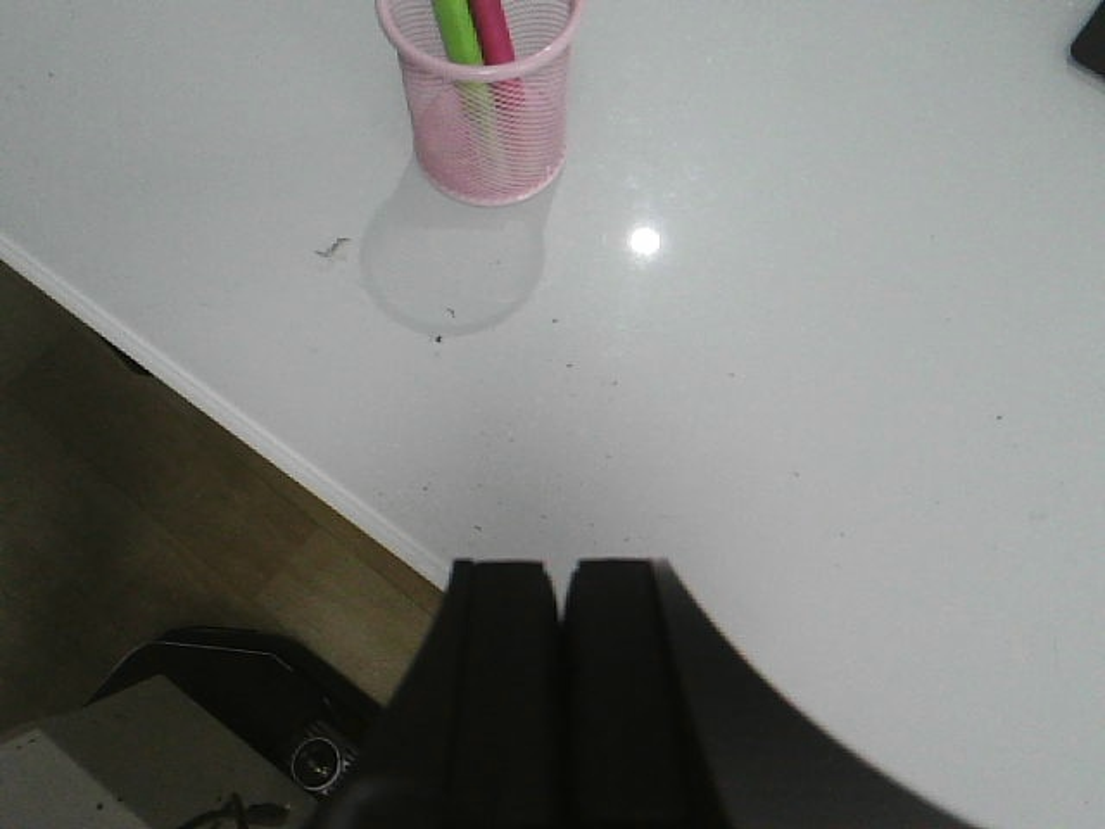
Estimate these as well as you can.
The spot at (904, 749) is 0 millimetres above the table.
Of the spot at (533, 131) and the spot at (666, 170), the spot at (666, 170) is lower.
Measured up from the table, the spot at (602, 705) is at 285 millimetres.
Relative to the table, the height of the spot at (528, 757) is 293 millimetres.
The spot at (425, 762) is 293 millimetres above the table.
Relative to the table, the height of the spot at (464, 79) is 97 millimetres.
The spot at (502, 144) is 48 millimetres above the table.
